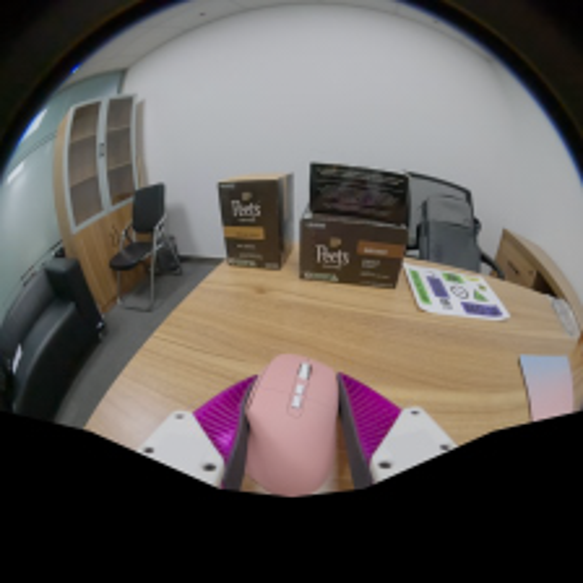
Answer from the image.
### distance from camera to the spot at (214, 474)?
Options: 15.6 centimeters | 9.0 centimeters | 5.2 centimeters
5.2 centimeters

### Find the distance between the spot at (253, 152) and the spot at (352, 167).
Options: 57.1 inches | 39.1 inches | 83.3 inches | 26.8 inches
57.1 inches

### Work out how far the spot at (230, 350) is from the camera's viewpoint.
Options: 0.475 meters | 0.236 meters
0.236 meters

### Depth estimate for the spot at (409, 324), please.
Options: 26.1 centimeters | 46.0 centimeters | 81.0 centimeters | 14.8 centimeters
26.1 centimeters

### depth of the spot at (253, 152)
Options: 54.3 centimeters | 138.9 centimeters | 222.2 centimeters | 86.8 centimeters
138.9 centimeters

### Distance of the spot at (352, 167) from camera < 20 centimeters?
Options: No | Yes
No

